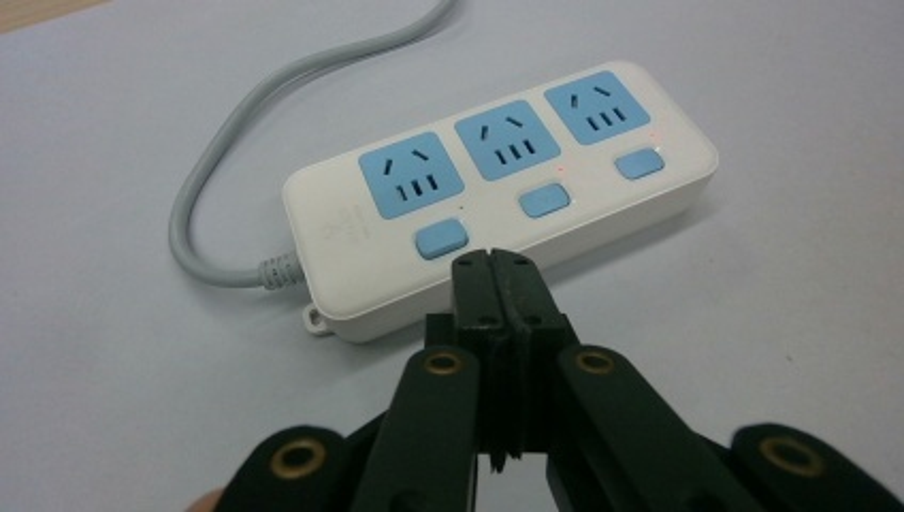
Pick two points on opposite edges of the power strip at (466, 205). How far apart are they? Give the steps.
Real span ≈ 16.4 cm
Endpoints: (303, 266), (691, 123)
Apparent span = √((691 - 303)² + (266 - 123)²) = 414 px
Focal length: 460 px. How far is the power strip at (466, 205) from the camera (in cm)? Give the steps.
Distance = focal length · real span / apparent span = 460 · 16.4 / 414 = 18.2 cm
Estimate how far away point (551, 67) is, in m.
0.251
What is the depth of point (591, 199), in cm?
17.4
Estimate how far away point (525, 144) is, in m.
0.188
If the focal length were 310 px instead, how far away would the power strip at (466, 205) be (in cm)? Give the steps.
Distance = focal length · real span / apparent span = 310 · 16.4 / 414 = 12.3 cm
